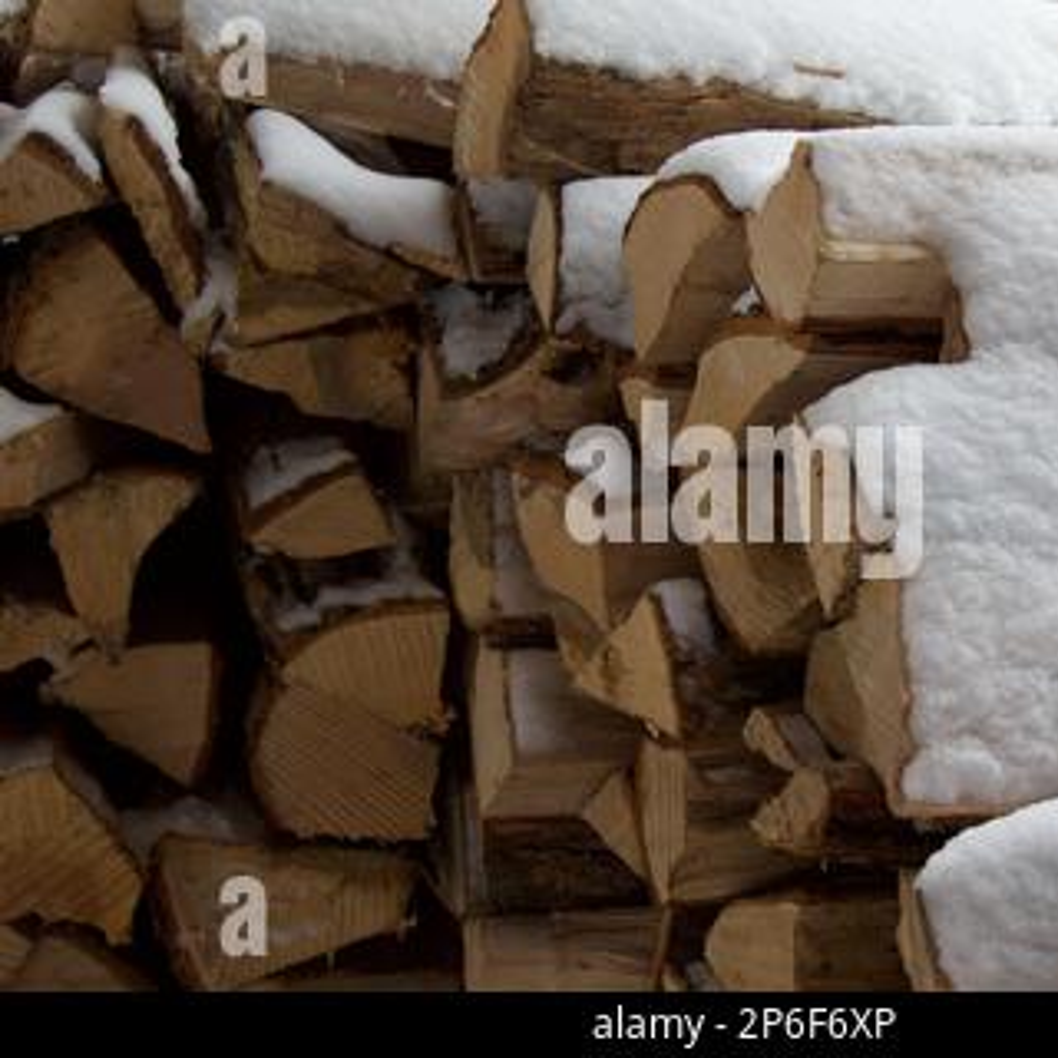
Operator: How far off is the split log at (x=345, y=94) from whoever took this picture? Answer in metres. Reply in plain English.
Robot: About 1.73 m from the camera.
